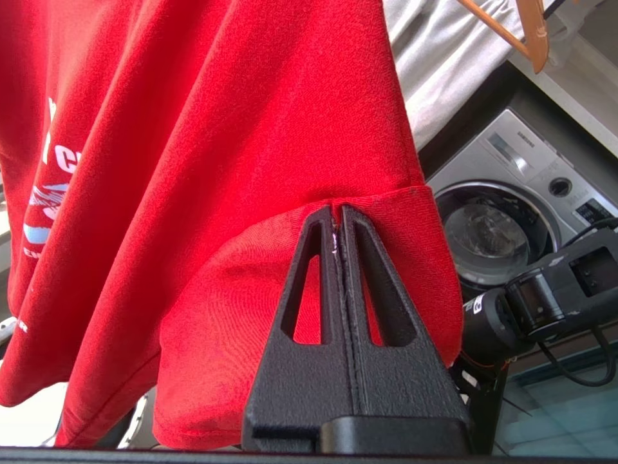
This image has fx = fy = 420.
Question: Need depth of point (567, 134) from the camera.
Answer: 1.40 m or so.

Question: If you stretched a string from point (586, 218) straight to point (497, 259), how long would it be?
Answer: The distance is about 0.39 m.

Question: Which one is closer up, point (491, 162) or point (497, 259)?
Answer: I'd say point (491, 162).

Question: depth from camera for point (551, 176)
Answer: 1.36 m.

Question: For this image, determine the depth of point (509, 151).
Answer: Around 1.39 m.

Question: Estimate the true distance between point (509, 151) and point (579, 162).
Answer: Around 0.22 m, point to point.

